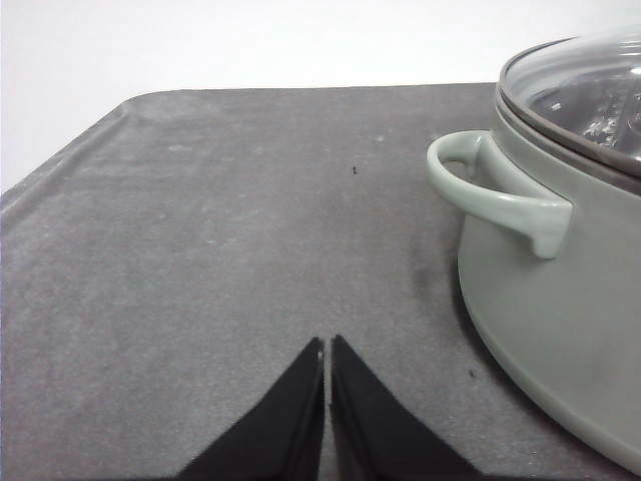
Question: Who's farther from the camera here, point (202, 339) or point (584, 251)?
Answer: Point (202, 339).

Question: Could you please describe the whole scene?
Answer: A pale grey-green pot with a side handle and a clear lid stands at the right, partly out of view, on a dark grey surface. The surface is otherwise mostly bare apart from a couple of tiny dark specks, with a plain white background behind it. The dark tips of a gripper reach in from the bottom of the picture.

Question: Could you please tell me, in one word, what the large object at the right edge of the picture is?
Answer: Pot

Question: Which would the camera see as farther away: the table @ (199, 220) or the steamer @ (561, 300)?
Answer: The table.

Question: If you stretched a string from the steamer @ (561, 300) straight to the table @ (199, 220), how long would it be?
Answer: 308 mm.

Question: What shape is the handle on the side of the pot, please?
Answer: A curved loop

